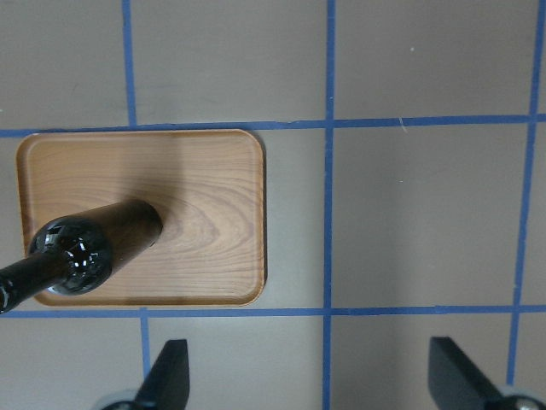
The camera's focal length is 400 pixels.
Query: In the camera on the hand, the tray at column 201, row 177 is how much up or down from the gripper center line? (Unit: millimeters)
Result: 56 up
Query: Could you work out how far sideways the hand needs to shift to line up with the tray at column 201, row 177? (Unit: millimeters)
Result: 107 left
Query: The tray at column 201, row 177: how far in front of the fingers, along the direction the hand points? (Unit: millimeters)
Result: 340
